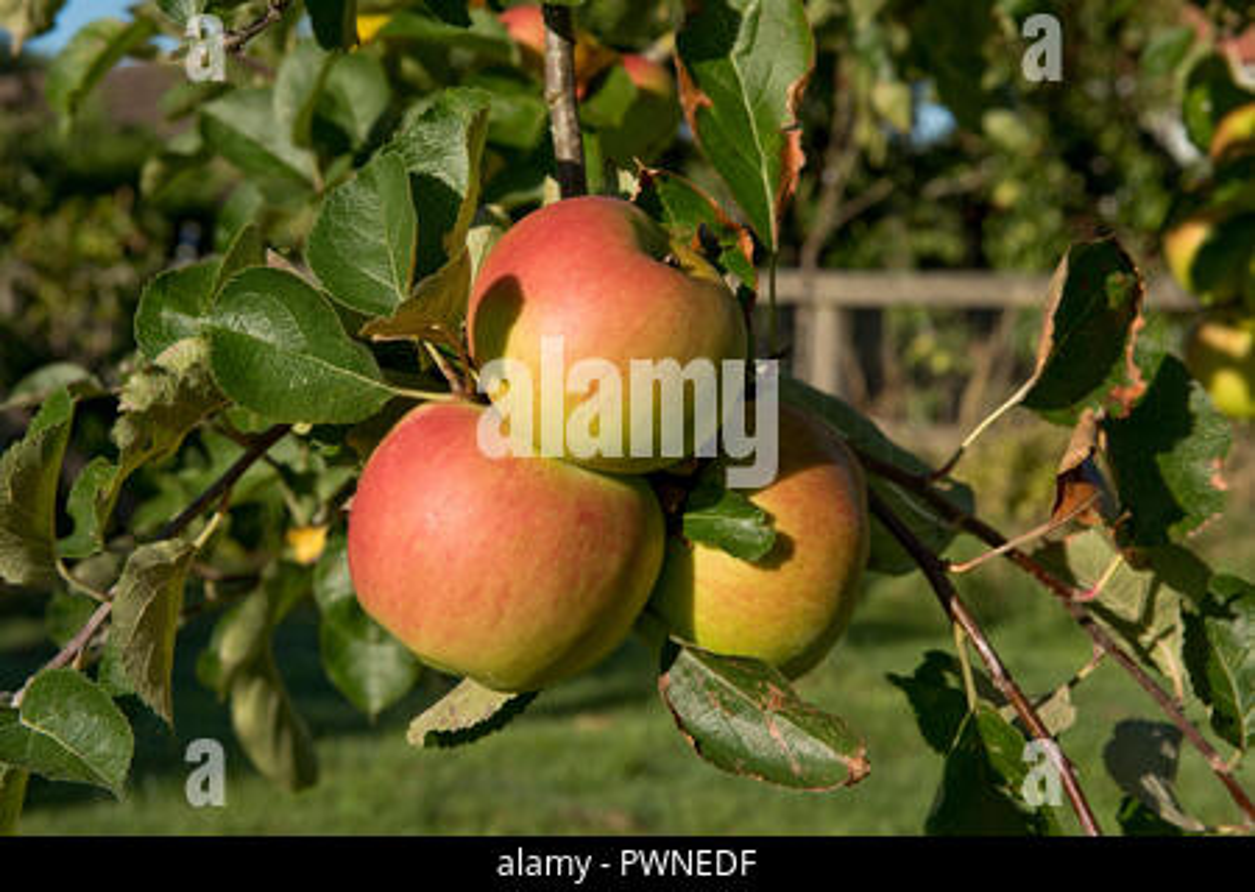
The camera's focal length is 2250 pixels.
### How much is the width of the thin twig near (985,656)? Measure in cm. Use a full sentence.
A gripper closing on the thin twig near (985,656) needs an opening of about 0.4 cm.

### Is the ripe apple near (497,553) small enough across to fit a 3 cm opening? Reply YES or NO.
NO

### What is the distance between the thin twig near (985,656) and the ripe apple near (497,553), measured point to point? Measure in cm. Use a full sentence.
The distance from the thin twig near (985,656) to the ripe apple near (497,553) is 13.1 cm.

